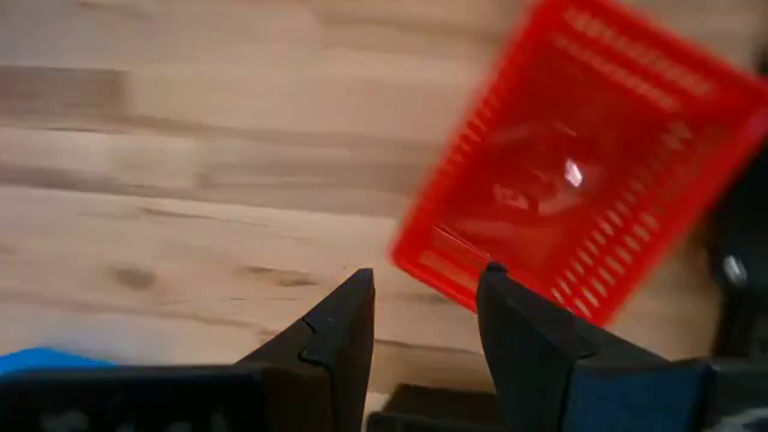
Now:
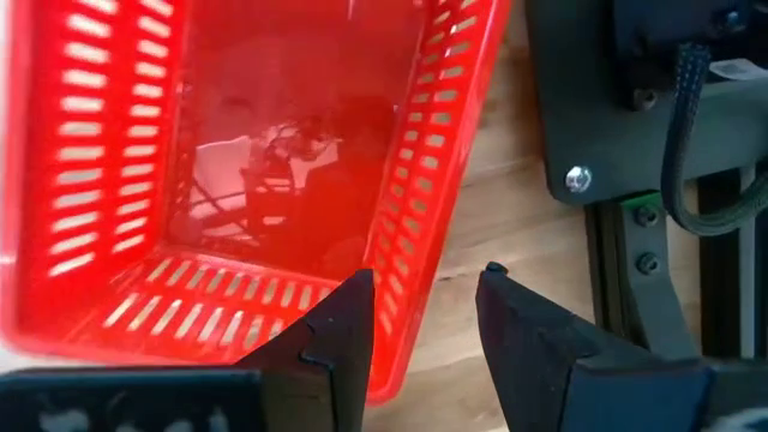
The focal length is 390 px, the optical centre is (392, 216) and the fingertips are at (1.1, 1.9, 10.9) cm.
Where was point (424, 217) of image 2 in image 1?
[629, 263]
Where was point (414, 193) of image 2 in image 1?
[622, 245]
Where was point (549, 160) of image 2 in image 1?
[717, 249]
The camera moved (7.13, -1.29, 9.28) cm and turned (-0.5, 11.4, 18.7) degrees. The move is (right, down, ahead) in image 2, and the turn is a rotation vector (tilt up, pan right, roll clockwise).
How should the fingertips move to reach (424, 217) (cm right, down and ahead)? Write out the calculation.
Match in image 1: (629, 263)
Lens distortion: small
Corrected for the turn = (629, 263) rotated by (0.5, -11.4, -18.7) degrees = (536, 196)
Disparity in x = 536 − 424 = 112 px
Pixels from centre = 536 − 392 = 144 px
Depth = (focal length × move right − pixels from centre × move ahead) ÷ disparity = (390 × 7.13 − 144 × 9.28) ÷ 112 = (2780.7 − 1336.32) ÷ 112 = 1444.38 ÷ 112 = 12.9 cm
Right of the camera = (x − centre x) × depth ÷ focal length = (424 − 392) × 12.9 ÷ 390 = 1.1 cm
Down from the camera = (y − centre y) × depth ÷ focal length = (217 − 216) × 12.9 ÷ 390 = 0.0 cm
Offset = (right, down, depth) − fingertips = (1.1, 0.0, 12.9) − (1.1, 1.9, 10.9) = (0.0, -1.9, 2.0) cm
Between the fingers? no
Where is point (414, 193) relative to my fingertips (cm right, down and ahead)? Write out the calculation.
Match in image 1: (622, 245)
Lens distortion: small
Corrected for the turn = (622, 245) rotated by (0.5, -11.4, -18.7) degrees = (525, 182)
Disparity in x = 525 − 414 = 111 px
Pixels from centre = 525 − 392 = 133 px
Depth = (focal length × move right − pixels from centre × move ahead) ÷ disparity = (390 × 7.13 − 133 × 9.28) ÷ 111 = (2780.7 − 1234.24) ÷ 111 = 1546.46 ÷ 111 = 13.9 cm
Right of the camera = (x − centre x) × depth ÷ focal length = (414 − 392) × 13.9 ÷ 390 = 0.8 cm
Down from the camera = (y − centre y) × depth ÷ focal length = (193 − 216) × 13.9 ÷ 390 = -0.8 cm
Offset = (right, down, depth) − fingertips = (0.8, -0.8, 13.9) − (1.1, 1.9, 10.9) = (-0.3, -2.7, 3.0) cm
Between the fingers? no
